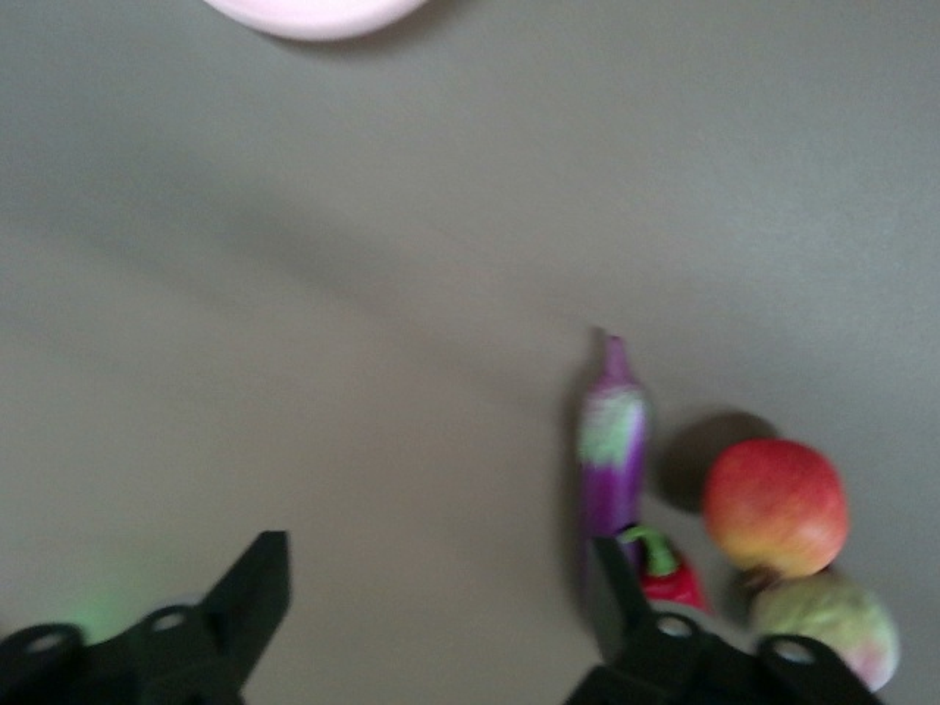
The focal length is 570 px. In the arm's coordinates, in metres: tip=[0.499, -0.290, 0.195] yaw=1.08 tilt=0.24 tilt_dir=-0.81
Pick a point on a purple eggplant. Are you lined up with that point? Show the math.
Purple eggplant: pixel (614, 414)
Spot straight below the gripper: (482, 358)
Error right in the image ≈ 0.078 m
Error up in the image ≈ -0.024 m
Image right, in the arm's axes = (cos(yaw), sin(yaw)) = (cos(1.08), sin(1.08)) = (0.471, 0.882)
Image up, in the arm's axes = (-sin(yaw), cos(yaw)) = (-0.882, 0.471)
Move = error right × image right + error up × image up = 0.078 × (0.471, 0.882) + (-0.024) × (-0.882, 0.471) = (0.058, 0.057) m
New position = tip + move = (0.499, -0.290) + (0.058, 0.057) = (0.557, -0.233) m
Length of the move = √(0.058² + 0.057²) = 0.081 m
Lined up (within 0.02 m)? 0.081 ≥ 0.02, so no
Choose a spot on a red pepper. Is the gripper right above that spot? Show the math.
Red pepper: pixel (667, 579)
Spot straight below the gripper: (482, 358)
Error right in the image ≈ 0.120 m
Error up in the image ≈ -0.141 m
Image right, in the arm's axes = (cos(yaw), sin(yaw)) = (cos(1.08), sin(1.08)) = (0.471, 0.882)
Image up, in the arm's axes = (-sin(yaw), cos(yaw)) = (-0.882, 0.471)
Move = error right × image right + error up × image up = 0.120 × (0.471, 0.882) + (-0.141) × (-0.882, 0.471) = (0.181, 0.039) m
New position = tip + move = (0.499, -0.290) + (0.181, 0.039) = (0.680, -0.251) m
Length of the move = √(0.181² + 0.039²) = 0.185 m
Lined up (within 0.02 m)? 0.185 ≥ 0.02, so no
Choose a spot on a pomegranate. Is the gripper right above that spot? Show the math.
Pomegranate: pixel (774, 507)
Spot straight below the gripper: (482, 358)
Error right in the image ≈ 0.161 m
Error up in the image ≈ -0.065 m
Image right, in the arm's axes = (cos(yaw), sin(yaw)) = (cos(1.08), sin(1.08)) = (0.471, 0.882)
Image up, in the arm's axes = (-sin(yaw), cos(yaw)) = (-0.882, 0.471)
Move = error right × image right + error up × image up = 0.161 × (0.471, 0.882) + (-0.065) × (-0.882, 0.471) = (0.133, 0.111) m
New position = tip + move = (0.499, -0.290) + (0.133, 0.111) = (0.632, -0.179) m
Length of the move = √(0.133² + 0.111²) = 0.173 m
Lined up (within 0.02 m)? 0.173 ≥ 0.02, so no
